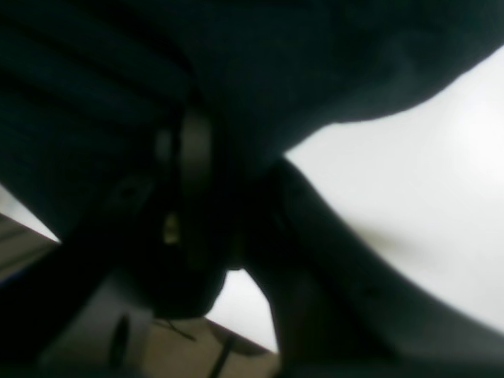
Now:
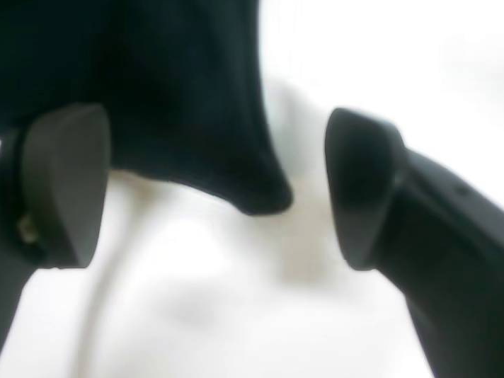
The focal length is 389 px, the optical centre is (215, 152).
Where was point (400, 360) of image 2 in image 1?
out of view
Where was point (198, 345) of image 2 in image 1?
[386, 201]
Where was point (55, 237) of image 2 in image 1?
on the gripper
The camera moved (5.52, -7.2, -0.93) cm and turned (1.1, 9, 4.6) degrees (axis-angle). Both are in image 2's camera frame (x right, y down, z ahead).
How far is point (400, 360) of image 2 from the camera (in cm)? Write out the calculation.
Same point in image 1: out of view, so can't triangulate
Estimated depth ≈ 17.1 cm
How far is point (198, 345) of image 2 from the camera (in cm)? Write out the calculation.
Same point in image 1: (386, 201)
Lens distortion: small
Without the rotation = (386, 201) rotated by (-1.1, -9, -4.6) degrees = (321, 195)
Disparity in y = 195 − 345 = -150 px
Pixels from centre = 195 − 152 = 43 px
Depth = (focal length × move down − pixels from centre × move ahead) ÷ disparity = (389 × (-7.2) − 43 × (-0.93)) ÷ (-150) = (-2800.8 − (-39.99)) ÷ (-150) = -2760.81 ÷ (-150) = 18.4 cm
